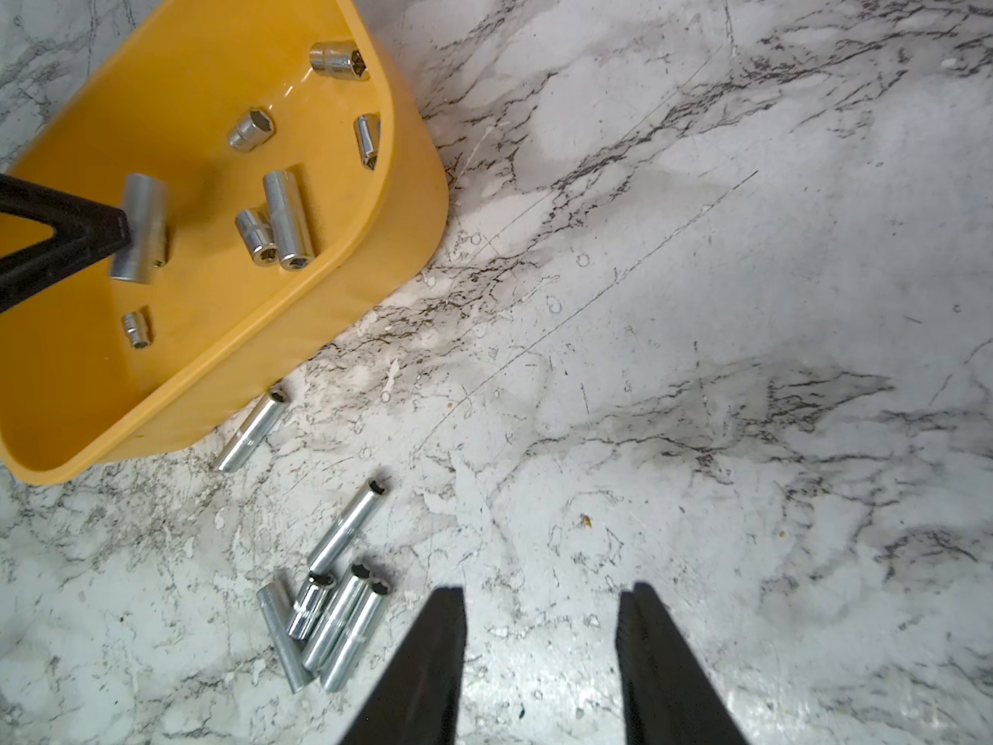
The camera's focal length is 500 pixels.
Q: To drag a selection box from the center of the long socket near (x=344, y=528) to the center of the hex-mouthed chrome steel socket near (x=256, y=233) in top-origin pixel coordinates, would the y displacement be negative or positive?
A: negative
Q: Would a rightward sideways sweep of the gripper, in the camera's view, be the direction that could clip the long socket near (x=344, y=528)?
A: no
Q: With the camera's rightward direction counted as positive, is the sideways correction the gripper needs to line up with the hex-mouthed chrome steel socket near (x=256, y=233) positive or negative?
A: negative
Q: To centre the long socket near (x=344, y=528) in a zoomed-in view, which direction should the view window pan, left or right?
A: left
